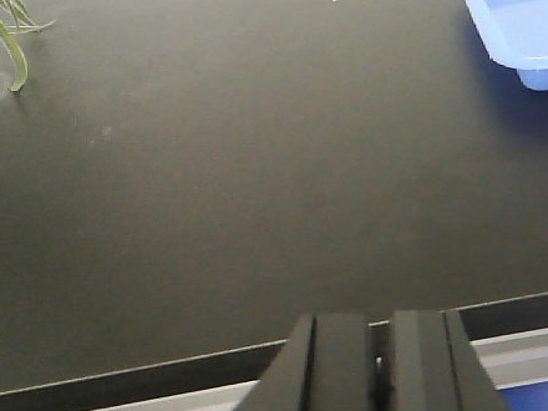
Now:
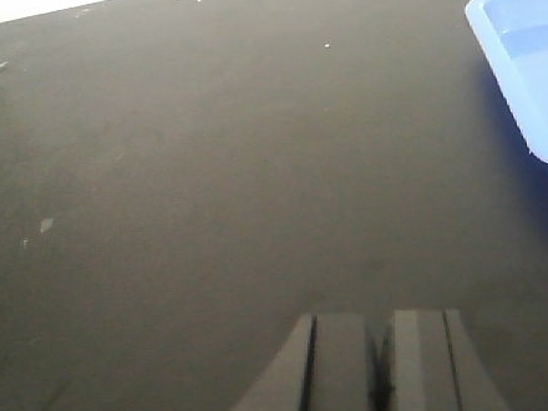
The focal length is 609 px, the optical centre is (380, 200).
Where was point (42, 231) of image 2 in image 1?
[104, 134]
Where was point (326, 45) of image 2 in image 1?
[333, 0]
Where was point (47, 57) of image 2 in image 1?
[90, 16]
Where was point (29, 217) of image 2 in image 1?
[89, 126]
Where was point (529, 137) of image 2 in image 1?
[490, 49]
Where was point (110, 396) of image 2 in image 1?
[168, 229]
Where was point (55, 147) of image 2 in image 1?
[105, 80]
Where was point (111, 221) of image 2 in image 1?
[158, 126]
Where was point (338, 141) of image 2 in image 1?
[341, 67]
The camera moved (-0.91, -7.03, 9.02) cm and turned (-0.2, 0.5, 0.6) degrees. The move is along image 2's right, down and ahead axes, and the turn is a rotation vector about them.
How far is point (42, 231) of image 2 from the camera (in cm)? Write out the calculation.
In image 1: (104, 134)
Lens distortion: small
Without the rotation = (104, 134) rotated by (0.2, -0.5, -0.6) degrees = (97, 135)
Disparity in y = 135 - 231 = -96 px
Pixels from centre = 135 - 200 = -65 px
Depth = (focal length * move down - pixels from centre * move ahead) / disparity = (609 * (-7.03) - (-65) * 9.02) / (-96) = (-4281.27 - (-586.3)) / (-96) = -3694.97 / (-96) = 38.5 cm
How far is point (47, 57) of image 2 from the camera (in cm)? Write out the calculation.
In image 1: (90, 16)
Lens distortion: small
Without the rotation = (90, 16) rotated by (0.2, -0.5, -0.6) degrees = (81, 16)
Disparity in y = 16 - 57 = -41 px
Pixels from centre = 16 - 200 = -184 px
Depth = (focal length * move down - pixels from centre * move ahead) / disparity = (609 * (-7.03) - (-184) * 9.02) / (-41) = (-4281.27 - (-1659.68)) / (-41) = -2621.59 / (-41) = 63.9 cm
